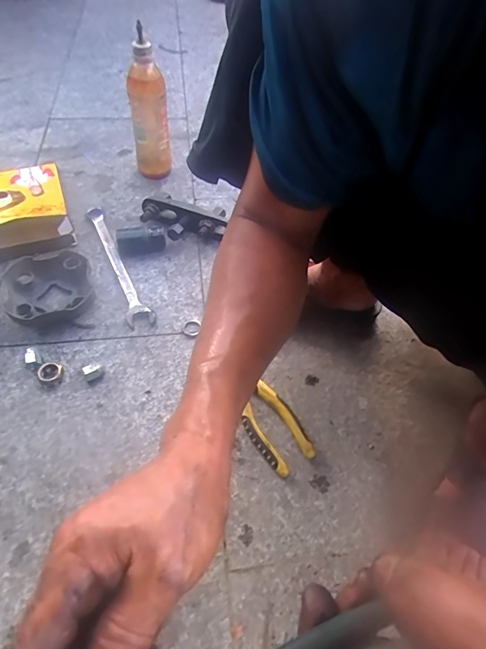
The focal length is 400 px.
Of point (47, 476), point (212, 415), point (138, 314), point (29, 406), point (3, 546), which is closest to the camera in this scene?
point (212, 415)

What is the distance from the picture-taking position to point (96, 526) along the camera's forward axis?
177 millimetres

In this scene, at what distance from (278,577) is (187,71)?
1.096m

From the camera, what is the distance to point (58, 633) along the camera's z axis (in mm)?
161

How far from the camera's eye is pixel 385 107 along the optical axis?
8.37 inches

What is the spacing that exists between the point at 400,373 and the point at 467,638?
45.4 centimetres

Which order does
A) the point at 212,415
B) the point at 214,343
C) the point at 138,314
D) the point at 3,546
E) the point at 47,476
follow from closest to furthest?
the point at 212,415 → the point at 214,343 → the point at 3,546 → the point at 47,476 → the point at 138,314

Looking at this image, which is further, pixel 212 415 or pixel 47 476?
pixel 47 476

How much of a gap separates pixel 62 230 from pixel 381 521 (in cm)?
61.7

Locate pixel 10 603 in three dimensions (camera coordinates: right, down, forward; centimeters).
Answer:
(-22.0, 26.3, 38.1)

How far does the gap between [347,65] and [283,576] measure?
0.441 m

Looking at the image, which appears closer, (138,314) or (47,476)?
(47,476)

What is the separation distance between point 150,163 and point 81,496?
0.557 m

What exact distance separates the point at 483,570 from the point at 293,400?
25.8 centimetres

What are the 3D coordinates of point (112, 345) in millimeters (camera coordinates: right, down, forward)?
(-180, 28, 557)

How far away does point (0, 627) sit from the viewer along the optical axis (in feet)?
1.213

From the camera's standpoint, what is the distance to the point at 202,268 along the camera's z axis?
2.137 feet

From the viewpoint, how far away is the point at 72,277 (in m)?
0.598

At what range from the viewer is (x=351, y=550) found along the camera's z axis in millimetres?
427

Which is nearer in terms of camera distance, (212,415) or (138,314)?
(212,415)

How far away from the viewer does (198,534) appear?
19.1 centimetres

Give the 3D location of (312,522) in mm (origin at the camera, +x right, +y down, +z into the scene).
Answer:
(76, 217, 445)

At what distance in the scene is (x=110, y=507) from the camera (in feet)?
0.612
